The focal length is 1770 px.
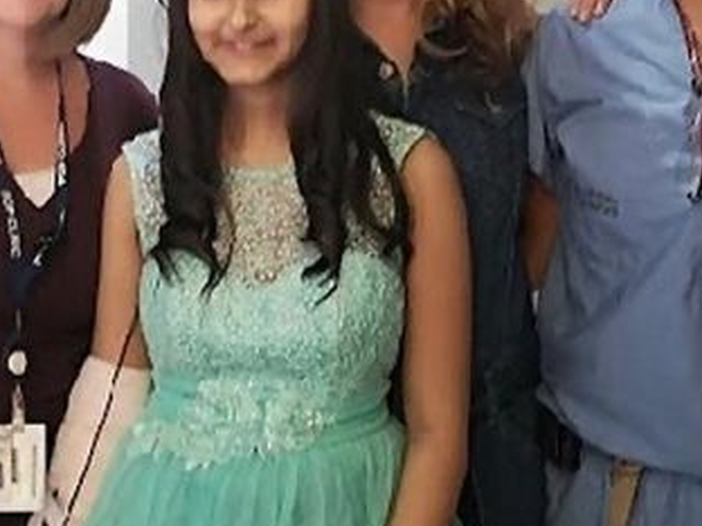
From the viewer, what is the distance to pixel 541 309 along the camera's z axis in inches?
70.3

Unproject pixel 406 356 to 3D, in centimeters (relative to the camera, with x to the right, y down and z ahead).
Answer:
(5, 8, 162)

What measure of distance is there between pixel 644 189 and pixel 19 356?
62 centimetres

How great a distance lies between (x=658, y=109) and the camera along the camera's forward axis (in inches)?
65.4

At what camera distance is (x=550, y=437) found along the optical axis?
1.78 meters

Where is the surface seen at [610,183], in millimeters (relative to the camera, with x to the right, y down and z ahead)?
(243, -75, 1675)

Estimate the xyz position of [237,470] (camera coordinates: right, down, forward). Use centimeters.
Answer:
(-10, 18, 158)

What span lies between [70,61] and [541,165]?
498mm

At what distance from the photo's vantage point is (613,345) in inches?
66.0

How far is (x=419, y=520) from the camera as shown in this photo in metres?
1.58

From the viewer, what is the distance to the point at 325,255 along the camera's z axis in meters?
1.59

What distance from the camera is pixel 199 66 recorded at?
1640mm

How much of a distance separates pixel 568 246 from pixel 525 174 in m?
0.10

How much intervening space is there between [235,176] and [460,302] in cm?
24

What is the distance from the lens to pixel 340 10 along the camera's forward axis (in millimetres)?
1620

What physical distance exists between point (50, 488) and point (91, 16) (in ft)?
1.58

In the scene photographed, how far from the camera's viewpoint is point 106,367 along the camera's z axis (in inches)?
67.0

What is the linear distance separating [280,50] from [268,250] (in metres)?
0.18
